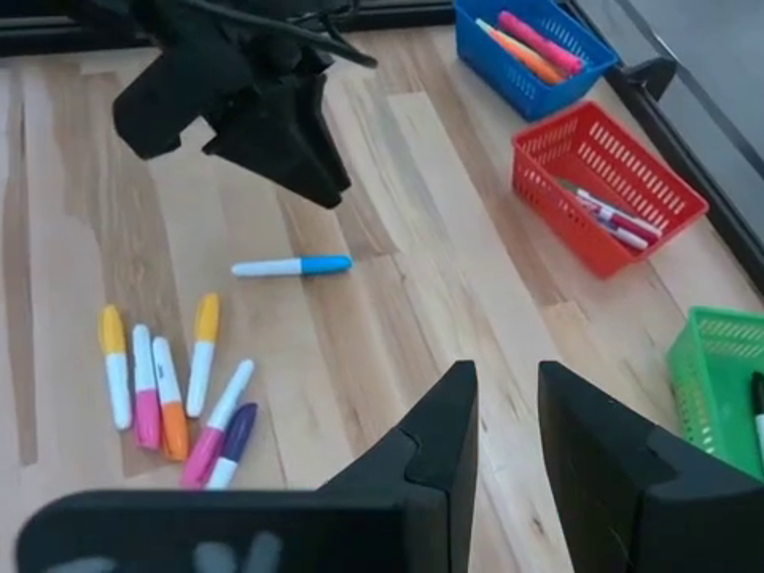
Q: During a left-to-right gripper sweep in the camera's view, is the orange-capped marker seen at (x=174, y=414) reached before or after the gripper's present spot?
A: before
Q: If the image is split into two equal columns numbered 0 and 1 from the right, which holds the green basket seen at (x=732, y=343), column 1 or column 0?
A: column 0
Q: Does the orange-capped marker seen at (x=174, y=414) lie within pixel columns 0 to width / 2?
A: yes
